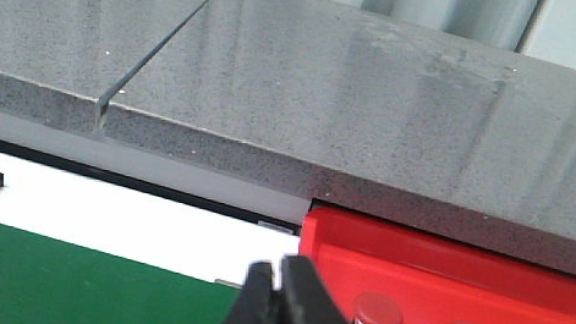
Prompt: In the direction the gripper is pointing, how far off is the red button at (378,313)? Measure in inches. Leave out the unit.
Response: 10.5

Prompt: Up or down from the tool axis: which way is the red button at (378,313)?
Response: down

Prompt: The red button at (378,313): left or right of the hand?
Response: right

